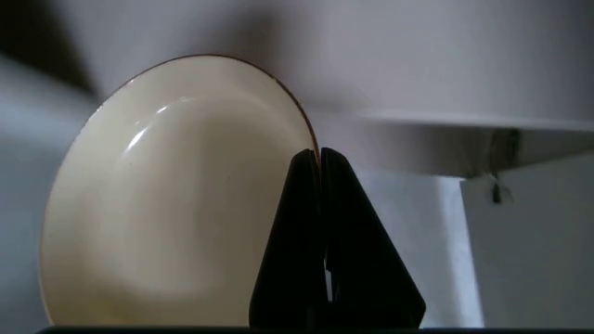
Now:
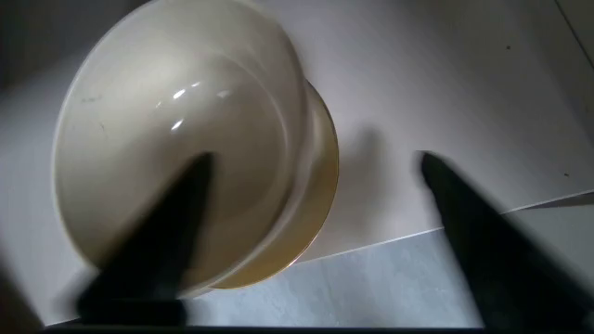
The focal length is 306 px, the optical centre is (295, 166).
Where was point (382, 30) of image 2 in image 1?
out of view
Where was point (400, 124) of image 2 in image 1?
[502, 24]
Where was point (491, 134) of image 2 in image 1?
[575, 53]
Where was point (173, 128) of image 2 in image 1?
out of view
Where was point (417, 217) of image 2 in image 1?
[486, 100]
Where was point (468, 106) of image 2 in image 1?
[566, 25]
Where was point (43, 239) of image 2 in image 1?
[124, 23]
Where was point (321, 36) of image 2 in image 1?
out of view
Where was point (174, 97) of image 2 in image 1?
out of view
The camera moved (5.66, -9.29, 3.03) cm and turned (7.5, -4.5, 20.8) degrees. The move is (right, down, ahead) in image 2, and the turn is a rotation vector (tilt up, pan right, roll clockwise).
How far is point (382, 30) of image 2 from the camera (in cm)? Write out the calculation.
Same point in image 1: out of view, so can't triangulate
Depth ~ 19.3 cm
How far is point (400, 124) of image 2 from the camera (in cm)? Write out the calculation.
Same point in image 1: (502, 24)
Lens distortion: small
Corrected for the turn = (502, 24) rotated by (-7.5, 4.5, -20.8) degrees = (466, -2)
Shift in y = -2 - 124 = -126 px
Pixels from centre = -2 - 166 = -168 px
Depth = (focal length * move down - pixels from centre * move ahead) / shift = (306 * (-9.29) - (-168) * 3.03) / (-126) = (-2842.74 - (-509.04)) / (-126) = -2333.7 / (-126) = 18.5 cm
